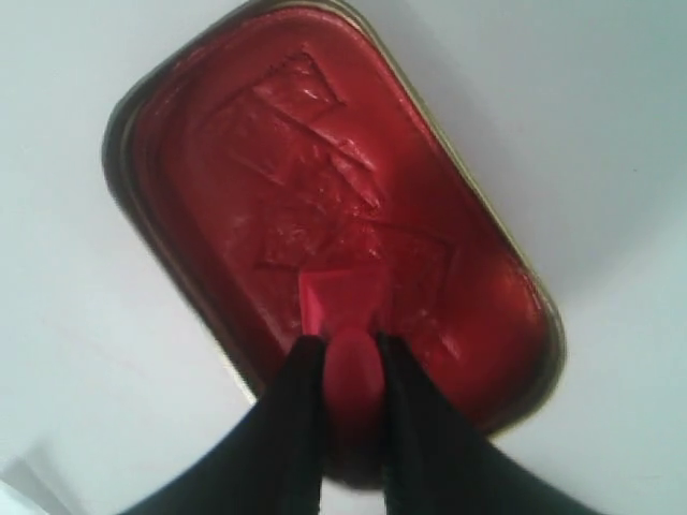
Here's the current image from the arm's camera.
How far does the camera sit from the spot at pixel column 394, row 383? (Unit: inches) 3.7
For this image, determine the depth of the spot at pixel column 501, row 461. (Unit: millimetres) 71
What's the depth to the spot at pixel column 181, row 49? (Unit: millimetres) 164
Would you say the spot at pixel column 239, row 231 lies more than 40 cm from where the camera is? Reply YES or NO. NO
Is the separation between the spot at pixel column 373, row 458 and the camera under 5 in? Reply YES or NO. YES
